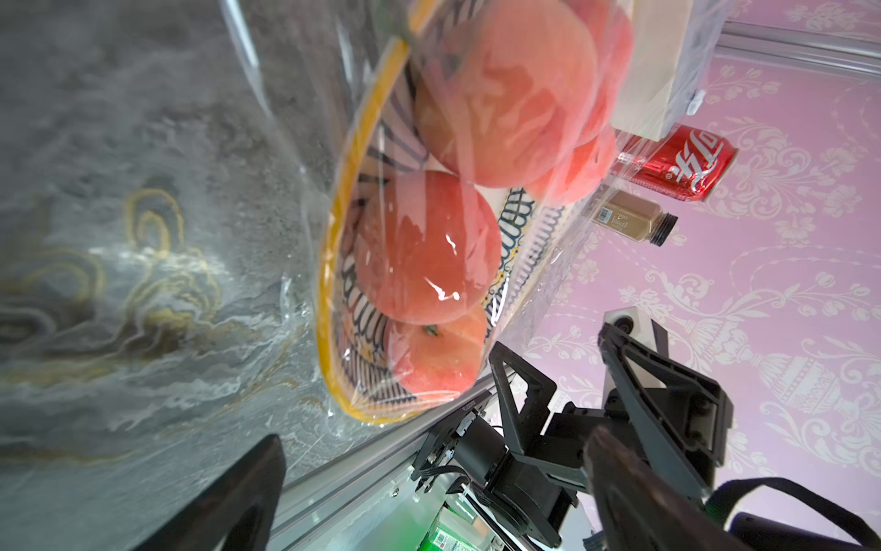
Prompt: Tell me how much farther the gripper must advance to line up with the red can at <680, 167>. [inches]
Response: Approx. 10.3 in.

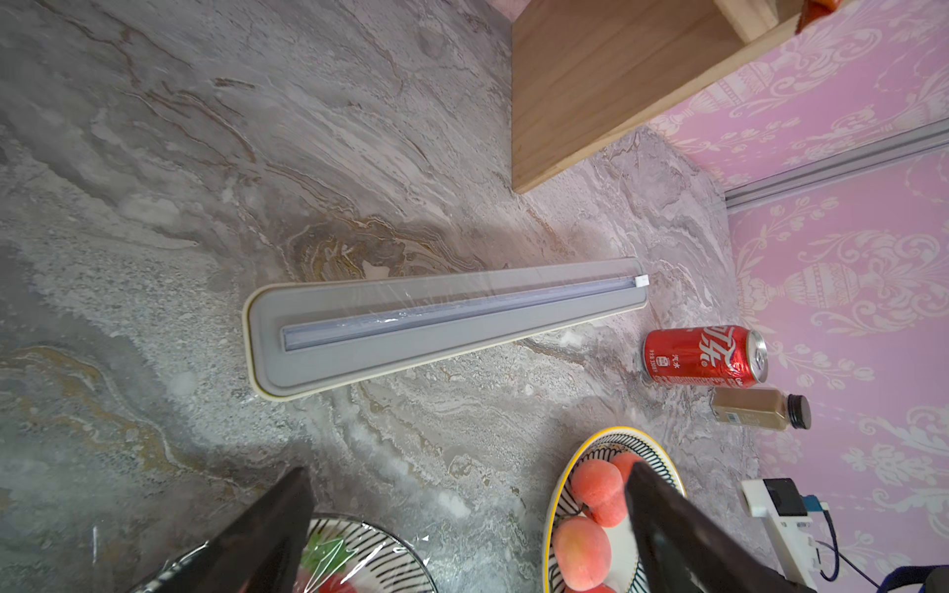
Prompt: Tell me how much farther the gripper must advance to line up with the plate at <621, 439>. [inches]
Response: Approx. 7.1 in.

